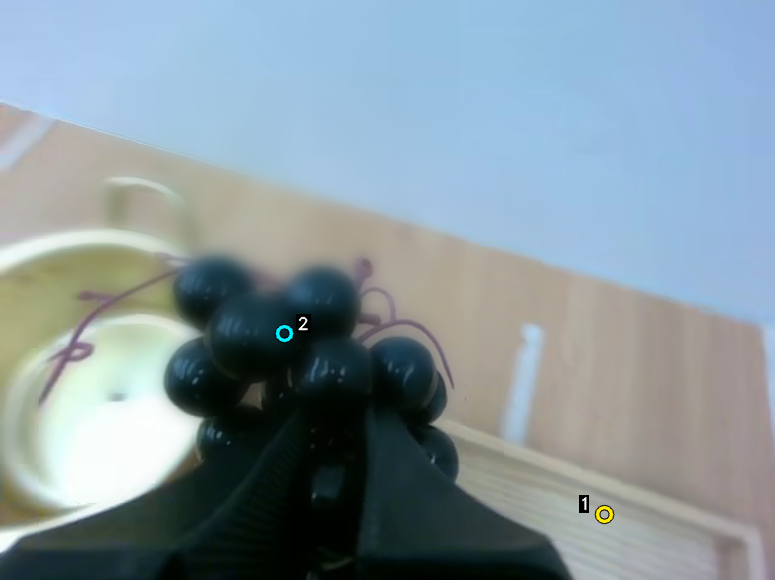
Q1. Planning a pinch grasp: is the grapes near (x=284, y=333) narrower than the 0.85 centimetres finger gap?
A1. no

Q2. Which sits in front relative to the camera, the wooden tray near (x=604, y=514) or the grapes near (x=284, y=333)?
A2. the grapes

